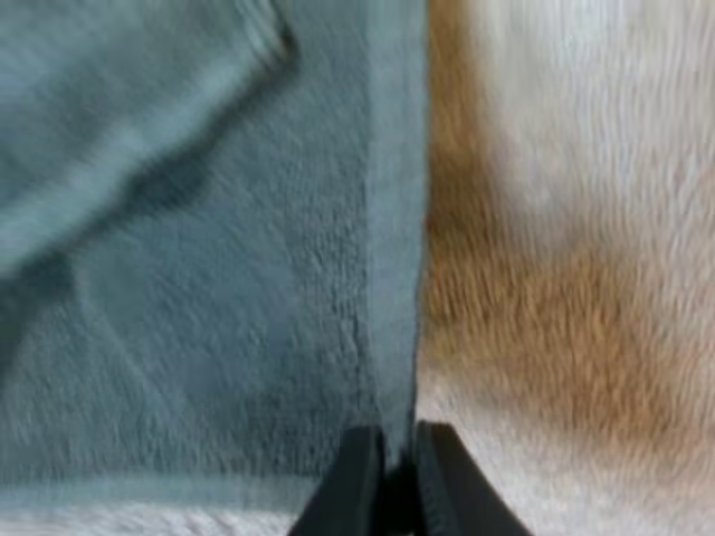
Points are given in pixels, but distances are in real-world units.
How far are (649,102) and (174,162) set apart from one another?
0.410 feet

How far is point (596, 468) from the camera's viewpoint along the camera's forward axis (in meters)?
0.181

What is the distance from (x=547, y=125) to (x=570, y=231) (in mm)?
28

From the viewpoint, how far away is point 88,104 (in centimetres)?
18.9

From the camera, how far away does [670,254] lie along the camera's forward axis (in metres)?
0.174

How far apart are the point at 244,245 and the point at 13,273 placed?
71mm

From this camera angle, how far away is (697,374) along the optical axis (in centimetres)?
17.5

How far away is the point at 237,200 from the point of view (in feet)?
0.623

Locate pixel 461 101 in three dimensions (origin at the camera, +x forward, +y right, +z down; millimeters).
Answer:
(179, 25, -47)

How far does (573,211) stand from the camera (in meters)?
0.177

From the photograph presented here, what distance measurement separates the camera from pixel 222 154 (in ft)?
0.616

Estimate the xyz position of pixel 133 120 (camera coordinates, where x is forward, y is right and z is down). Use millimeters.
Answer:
(188, -64, -43)

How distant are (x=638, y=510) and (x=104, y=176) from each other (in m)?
0.170

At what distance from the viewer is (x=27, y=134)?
192 millimetres

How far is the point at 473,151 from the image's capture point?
180 millimetres

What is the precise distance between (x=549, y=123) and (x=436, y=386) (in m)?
0.076

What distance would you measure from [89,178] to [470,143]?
106 millimetres

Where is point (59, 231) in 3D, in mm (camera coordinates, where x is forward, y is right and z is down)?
(197, -88, -13)
